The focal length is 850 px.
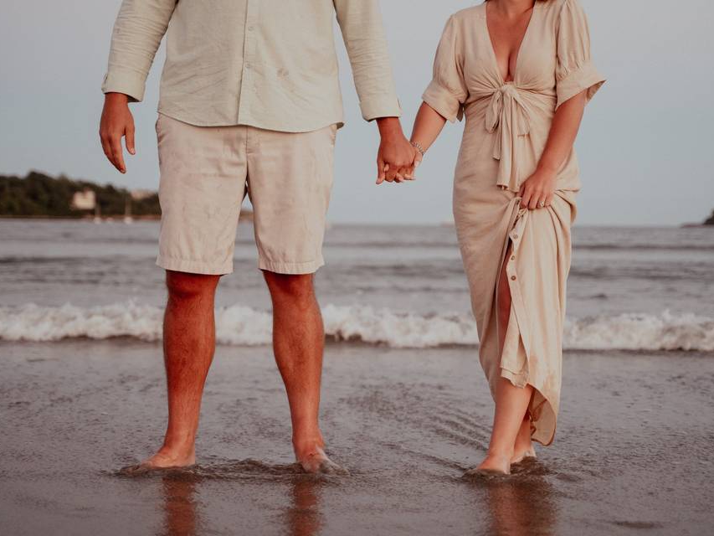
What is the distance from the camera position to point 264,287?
1316cm

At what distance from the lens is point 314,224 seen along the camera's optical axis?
3.02 metres

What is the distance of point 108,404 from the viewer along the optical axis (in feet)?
14.3

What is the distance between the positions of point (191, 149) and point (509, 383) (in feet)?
4.65

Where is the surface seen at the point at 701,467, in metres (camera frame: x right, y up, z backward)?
(1.31, -0.76, -3.23)

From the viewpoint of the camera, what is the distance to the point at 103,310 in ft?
25.3

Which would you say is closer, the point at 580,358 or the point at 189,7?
the point at 189,7

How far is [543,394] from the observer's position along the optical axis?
10.1ft

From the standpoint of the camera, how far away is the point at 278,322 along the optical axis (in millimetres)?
3166

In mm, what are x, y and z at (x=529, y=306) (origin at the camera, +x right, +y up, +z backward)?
(623, -141, -3069)

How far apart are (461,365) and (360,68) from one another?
312 centimetres

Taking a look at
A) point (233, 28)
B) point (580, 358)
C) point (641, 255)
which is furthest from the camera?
point (641, 255)

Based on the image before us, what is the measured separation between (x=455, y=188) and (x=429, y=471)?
1.10 metres

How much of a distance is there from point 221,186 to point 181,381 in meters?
0.72

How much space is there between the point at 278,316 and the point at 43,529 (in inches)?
45.0

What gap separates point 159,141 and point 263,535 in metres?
1.44

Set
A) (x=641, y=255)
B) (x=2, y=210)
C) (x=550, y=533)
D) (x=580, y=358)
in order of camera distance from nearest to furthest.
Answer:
1. (x=550, y=533)
2. (x=580, y=358)
3. (x=641, y=255)
4. (x=2, y=210)

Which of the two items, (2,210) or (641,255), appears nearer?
(641,255)

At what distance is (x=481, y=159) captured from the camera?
10.7 feet

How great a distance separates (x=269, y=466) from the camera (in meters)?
3.11

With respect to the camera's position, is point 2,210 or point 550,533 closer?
point 550,533

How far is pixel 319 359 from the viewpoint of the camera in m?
3.19

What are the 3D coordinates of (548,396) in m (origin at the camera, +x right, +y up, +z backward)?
(0.70, -0.47, -3.11)
